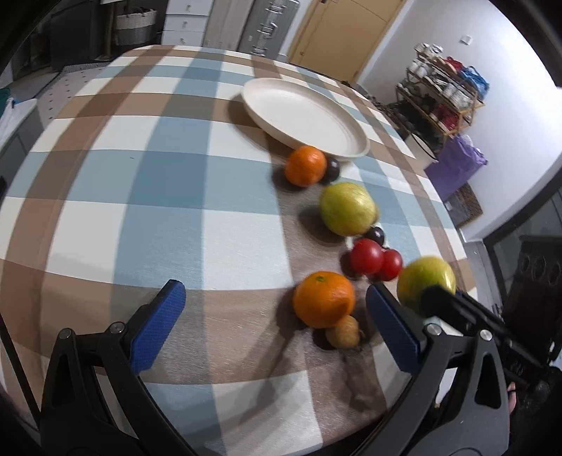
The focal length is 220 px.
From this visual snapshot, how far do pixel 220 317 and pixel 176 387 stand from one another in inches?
2.31

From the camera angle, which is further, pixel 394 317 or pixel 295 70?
pixel 295 70

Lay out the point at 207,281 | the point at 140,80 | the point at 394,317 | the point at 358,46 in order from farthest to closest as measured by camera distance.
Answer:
the point at 358,46 > the point at 140,80 > the point at 207,281 > the point at 394,317

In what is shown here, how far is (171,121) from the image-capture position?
0.684 feet

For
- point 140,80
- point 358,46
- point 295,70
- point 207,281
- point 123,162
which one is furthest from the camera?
point 358,46

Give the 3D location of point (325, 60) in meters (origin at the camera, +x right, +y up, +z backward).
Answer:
(0.554, 1.799, -1.892)

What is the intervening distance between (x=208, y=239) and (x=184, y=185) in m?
0.055

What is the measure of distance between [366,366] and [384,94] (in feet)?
8.253

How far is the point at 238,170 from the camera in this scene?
0.664 ft

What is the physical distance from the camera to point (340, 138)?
12.20 inches

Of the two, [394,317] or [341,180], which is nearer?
[394,317]

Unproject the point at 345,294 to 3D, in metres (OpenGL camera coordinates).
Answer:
(0.045, -0.048, -0.129)

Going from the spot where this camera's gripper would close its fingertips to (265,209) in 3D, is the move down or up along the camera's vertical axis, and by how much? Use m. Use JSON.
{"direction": "up", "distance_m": 0.044}

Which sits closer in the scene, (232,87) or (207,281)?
(207,281)

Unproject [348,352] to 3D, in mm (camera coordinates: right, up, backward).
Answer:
(58, -105, -142)

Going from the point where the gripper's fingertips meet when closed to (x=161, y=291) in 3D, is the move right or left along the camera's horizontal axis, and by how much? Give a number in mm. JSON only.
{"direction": "left", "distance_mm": 55}

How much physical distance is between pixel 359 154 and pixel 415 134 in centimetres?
152.9

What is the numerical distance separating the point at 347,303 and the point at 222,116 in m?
0.245

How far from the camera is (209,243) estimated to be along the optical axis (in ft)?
0.505

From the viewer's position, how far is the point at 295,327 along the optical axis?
0.142m

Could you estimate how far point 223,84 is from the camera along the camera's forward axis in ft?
0.971

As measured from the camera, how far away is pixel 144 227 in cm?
14.1

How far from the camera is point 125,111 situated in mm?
195

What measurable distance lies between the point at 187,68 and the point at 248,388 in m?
0.456

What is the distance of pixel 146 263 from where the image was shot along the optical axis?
128 millimetres

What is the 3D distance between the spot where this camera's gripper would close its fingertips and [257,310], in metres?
0.032

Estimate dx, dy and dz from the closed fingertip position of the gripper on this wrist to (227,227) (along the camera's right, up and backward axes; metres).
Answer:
(-0.037, 0.029, -0.036)
